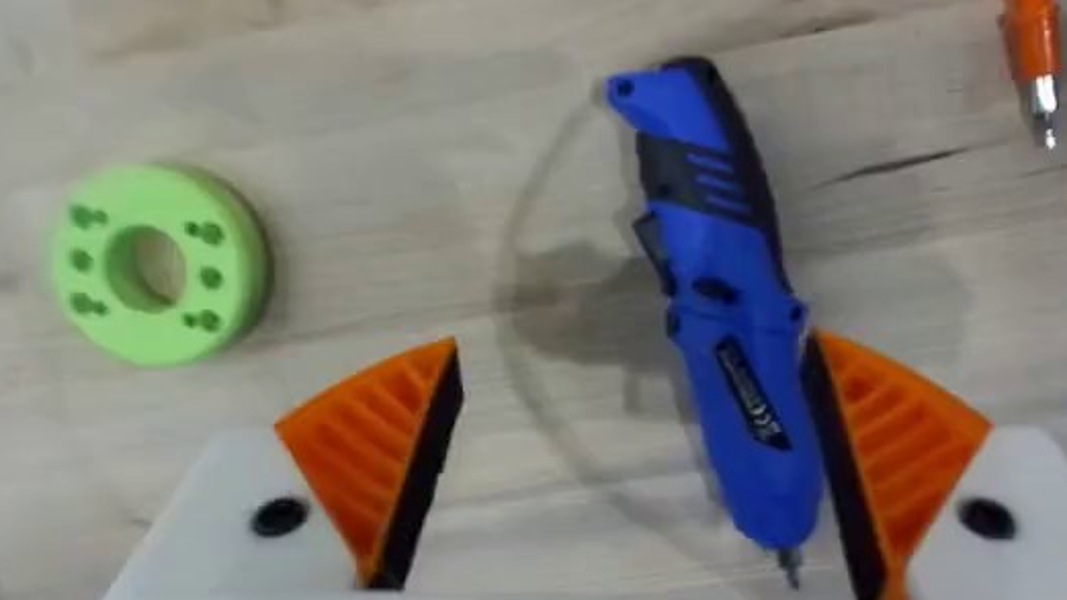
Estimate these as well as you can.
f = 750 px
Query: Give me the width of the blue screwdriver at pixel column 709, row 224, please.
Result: Width-wise, the blue screwdriver at pixel column 709, row 224 comes in at 5.2 cm.
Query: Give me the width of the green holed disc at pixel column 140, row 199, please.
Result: Side to side, the width of the green holed disc at pixel column 140, row 199 is about 9.1 cm.
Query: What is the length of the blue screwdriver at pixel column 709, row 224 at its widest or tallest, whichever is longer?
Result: The span of the blue screwdriver at pixel column 709, row 224 along its longest direction is 19.6 cm.
